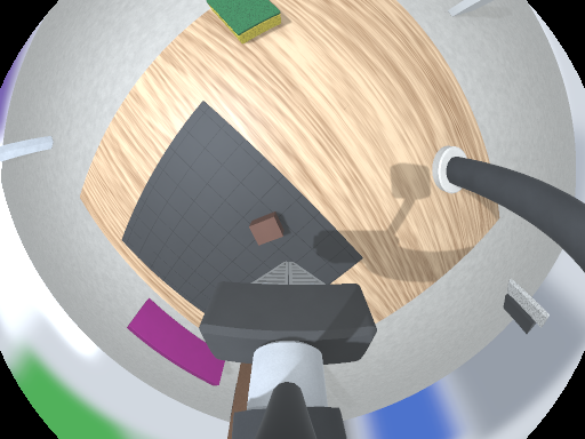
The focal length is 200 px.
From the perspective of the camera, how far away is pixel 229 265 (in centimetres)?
36.1

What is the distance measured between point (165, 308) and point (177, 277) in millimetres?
1279

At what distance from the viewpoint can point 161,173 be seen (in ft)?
0.970

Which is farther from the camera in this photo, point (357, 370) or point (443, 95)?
point (357, 370)

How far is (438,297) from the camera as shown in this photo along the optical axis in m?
1.229

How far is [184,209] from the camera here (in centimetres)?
32.0

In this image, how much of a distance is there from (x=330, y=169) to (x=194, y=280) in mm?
347

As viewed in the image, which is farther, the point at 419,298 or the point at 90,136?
the point at 419,298

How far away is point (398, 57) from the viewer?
0.227 m

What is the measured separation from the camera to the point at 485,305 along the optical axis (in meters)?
1.372

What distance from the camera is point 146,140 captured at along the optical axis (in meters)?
0.274

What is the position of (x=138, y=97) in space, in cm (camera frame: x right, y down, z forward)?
(-28.6, -22.6, 24.3)

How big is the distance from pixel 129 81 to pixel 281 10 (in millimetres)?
1131

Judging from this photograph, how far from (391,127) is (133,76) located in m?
1.327

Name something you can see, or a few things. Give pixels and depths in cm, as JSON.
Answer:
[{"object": "block", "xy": [266, 228], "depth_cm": 30.4}, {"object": "sponge", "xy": [246, 16], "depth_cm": 17.8}]

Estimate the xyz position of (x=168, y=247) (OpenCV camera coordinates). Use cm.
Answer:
(-25.1, 5.7, 34.8)

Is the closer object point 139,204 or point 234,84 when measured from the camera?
point 234,84

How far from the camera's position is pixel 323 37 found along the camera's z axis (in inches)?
8.68
